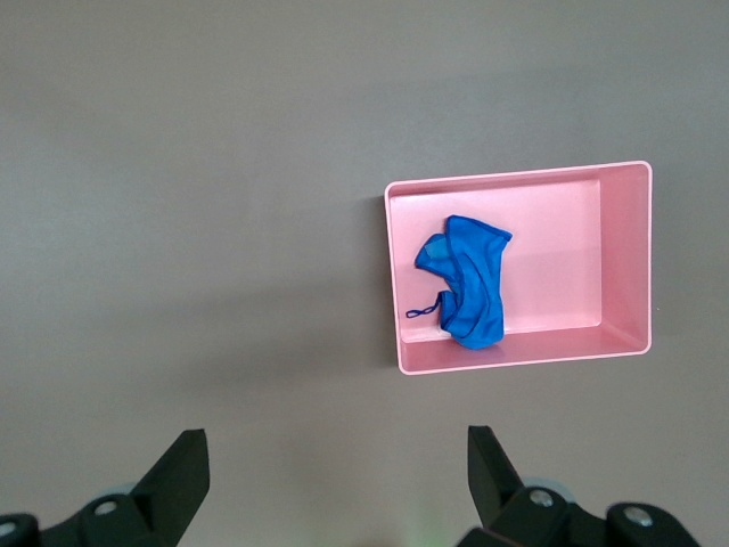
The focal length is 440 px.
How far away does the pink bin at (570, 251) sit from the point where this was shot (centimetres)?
Somewhere near 63.5cm.

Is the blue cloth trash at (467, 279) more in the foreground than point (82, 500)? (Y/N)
Y

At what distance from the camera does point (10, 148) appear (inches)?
Close to 24.3in.

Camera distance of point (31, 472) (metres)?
The depth is 0.696m.

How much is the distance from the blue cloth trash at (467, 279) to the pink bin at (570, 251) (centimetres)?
roughly 16.4cm

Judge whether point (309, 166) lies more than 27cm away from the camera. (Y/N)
Y

